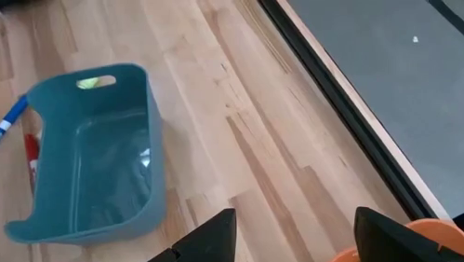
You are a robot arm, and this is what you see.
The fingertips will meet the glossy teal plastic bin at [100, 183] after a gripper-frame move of 23 centimeters to the left, 10 centimeters down and 26 centimeters forward.
